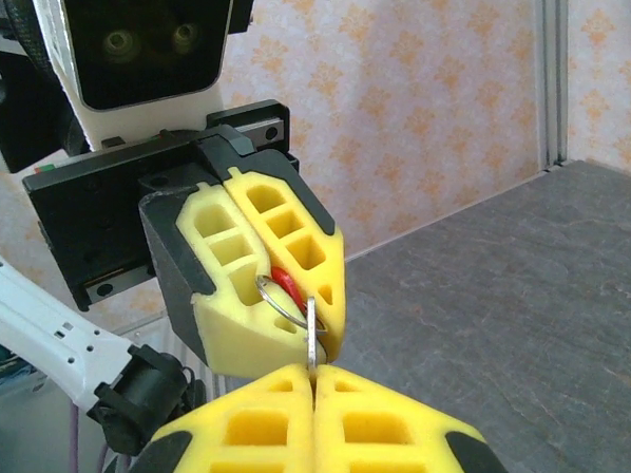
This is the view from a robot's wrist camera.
<question>quick q: pixel 549,436 under 0.7 metres from the cam?
(1) No (2) Yes</question>
<answer>2</answer>
<question>In three-dimensional space, how far apart are pixel 3,76 and pixel 472,365?
(1) 0.714 metres (2) 1.066 metres (3) 0.321 metres (4) 0.479 metres</question>
<answer>4</answer>
<question>Looking at this photo, is pixel 3,76 or pixel 597,372 farther from where the picture was taken?
(1) pixel 597,372 (2) pixel 3,76</question>
<answer>1</answer>
<question>How far are pixel 444,61 and pixel 597,372 from each other?
(1) 0.517 metres (2) 0.817 metres</question>
<answer>1</answer>
